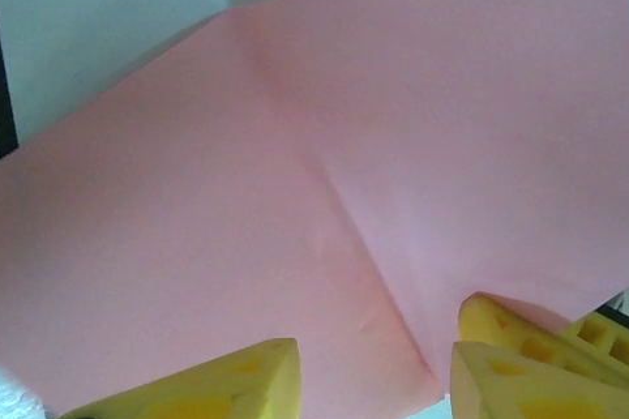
* **gap fingertips the pink sheet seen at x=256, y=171 (centimetres):** 8.2
